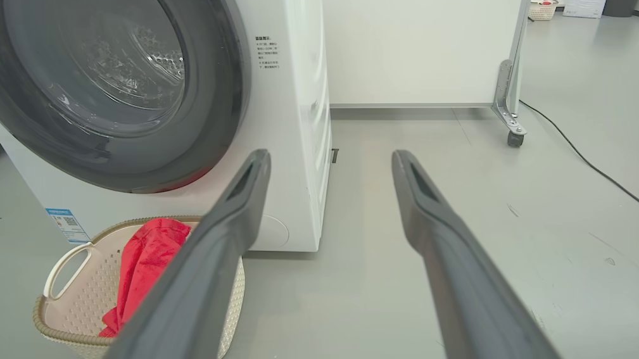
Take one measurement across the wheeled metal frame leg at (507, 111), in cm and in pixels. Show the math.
Actual size ≈ 26.3 cm
Edges: (499, 70), (514, 146)
Size in the image = √((514 - 499)² + (146 - 70)²) = 77 px
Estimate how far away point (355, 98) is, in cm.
113.8
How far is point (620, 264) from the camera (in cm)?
59.3
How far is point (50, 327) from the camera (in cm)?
42.8
